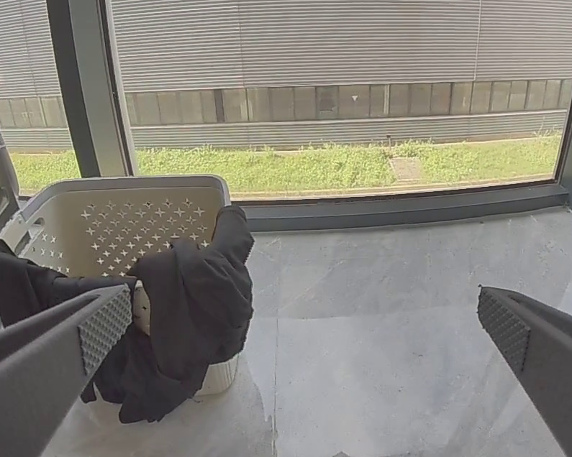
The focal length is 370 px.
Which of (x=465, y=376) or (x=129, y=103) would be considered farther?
(x=129, y=103)

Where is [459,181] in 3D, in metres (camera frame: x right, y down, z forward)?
(0.497, -0.115, 1.018)

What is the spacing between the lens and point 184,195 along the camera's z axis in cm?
67.5

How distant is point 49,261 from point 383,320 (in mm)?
682

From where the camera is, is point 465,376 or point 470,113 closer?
point 465,376

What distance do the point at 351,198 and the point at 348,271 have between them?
221 millimetres

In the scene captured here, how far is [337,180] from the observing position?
1.015 meters

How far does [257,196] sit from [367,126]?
35.5 cm

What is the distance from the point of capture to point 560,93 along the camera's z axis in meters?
0.877

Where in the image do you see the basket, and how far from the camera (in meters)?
(108, 219), 0.690 meters

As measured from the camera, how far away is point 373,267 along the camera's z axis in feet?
3.049

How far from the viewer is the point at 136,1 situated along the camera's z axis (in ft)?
2.386

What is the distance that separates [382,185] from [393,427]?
0.607m

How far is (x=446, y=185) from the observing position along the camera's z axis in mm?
1022

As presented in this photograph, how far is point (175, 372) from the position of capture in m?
0.520

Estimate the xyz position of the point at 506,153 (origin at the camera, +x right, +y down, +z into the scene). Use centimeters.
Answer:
(64.3, -18.5, 97.9)

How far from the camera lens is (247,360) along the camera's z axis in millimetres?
761
